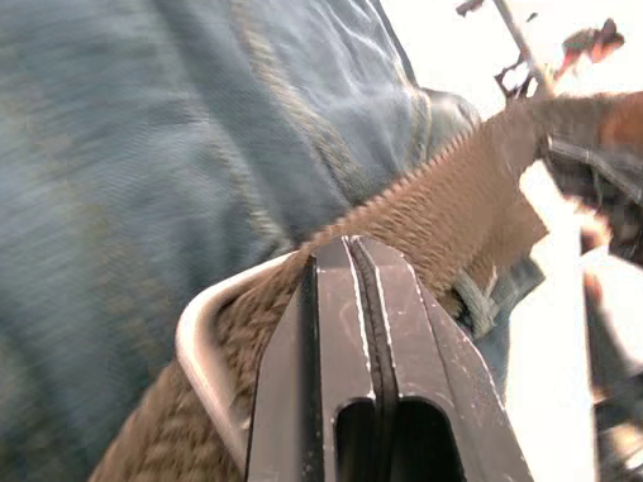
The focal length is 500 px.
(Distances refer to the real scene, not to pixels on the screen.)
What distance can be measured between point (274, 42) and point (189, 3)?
0.144 ft

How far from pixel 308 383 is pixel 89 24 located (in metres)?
0.09

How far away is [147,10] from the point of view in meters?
0.12

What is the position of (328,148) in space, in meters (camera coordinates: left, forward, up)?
(-0.002, 0.160, 0.030)

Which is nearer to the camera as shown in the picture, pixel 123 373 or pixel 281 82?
pixel 123 373

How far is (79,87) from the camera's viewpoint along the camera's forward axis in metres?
0.10

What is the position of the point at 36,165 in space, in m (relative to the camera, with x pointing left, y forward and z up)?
(0.052, 0.088, 0.014)

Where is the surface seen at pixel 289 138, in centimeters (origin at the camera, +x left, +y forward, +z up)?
(0.9, 14.5, 3.0)

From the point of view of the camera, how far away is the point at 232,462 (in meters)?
0.08

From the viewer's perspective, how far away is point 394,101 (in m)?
0.22

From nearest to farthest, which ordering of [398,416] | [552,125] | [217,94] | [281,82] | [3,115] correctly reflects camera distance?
[398,416]
[3,115]
[217,94]
[281,82]
[552,125]

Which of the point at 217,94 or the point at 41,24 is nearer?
the point at 41,24

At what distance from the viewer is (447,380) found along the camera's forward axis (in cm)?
6.2

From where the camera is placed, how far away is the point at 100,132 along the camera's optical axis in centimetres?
10.0

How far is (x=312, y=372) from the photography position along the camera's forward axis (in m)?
0.06

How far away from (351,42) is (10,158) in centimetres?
18.0

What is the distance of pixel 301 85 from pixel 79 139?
9.2 cm

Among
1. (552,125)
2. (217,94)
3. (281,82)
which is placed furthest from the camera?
(552,125)

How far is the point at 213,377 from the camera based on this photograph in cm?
8.2

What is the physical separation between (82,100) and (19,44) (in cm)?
1.5

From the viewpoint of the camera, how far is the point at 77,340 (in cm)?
8.3

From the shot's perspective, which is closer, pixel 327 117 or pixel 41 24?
pixel 41 24

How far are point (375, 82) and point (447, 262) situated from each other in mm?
121
